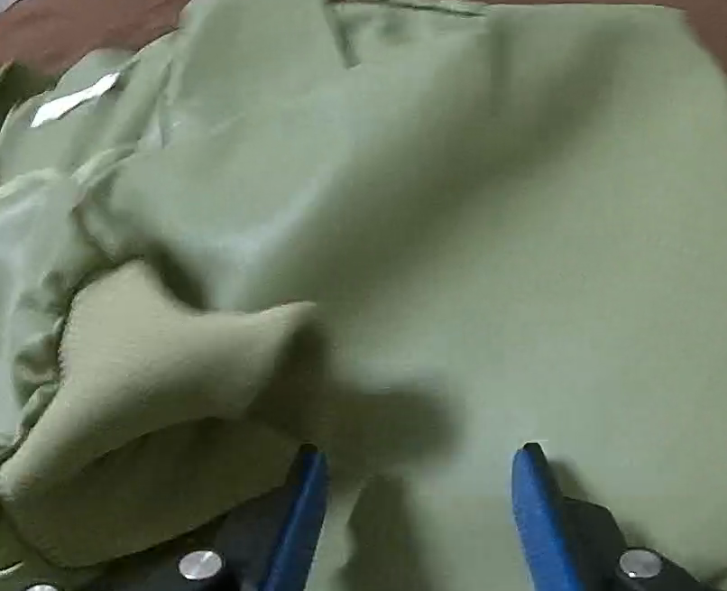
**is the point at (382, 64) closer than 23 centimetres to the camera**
yes

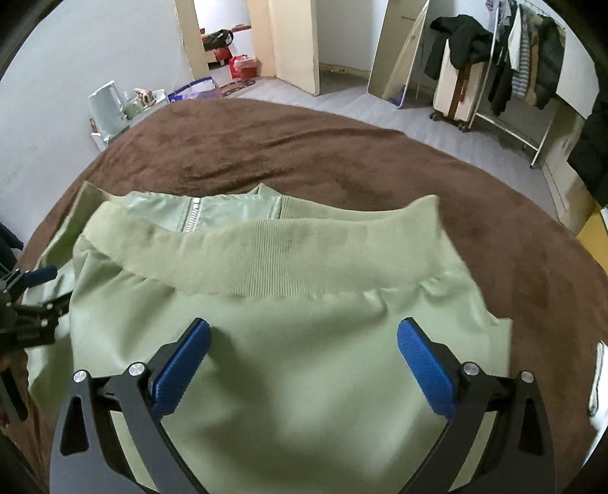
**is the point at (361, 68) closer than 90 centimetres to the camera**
no

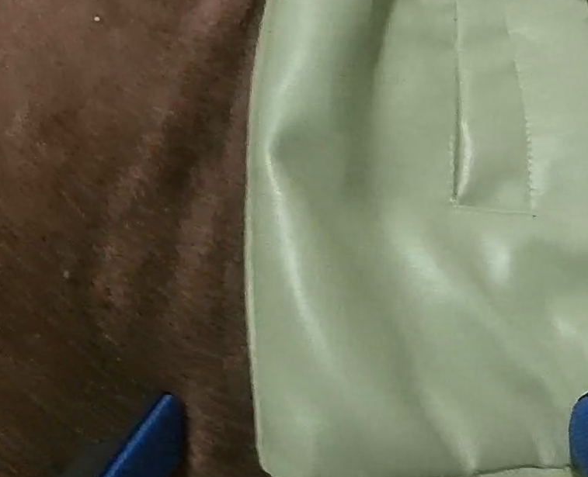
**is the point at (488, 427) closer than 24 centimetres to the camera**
yes

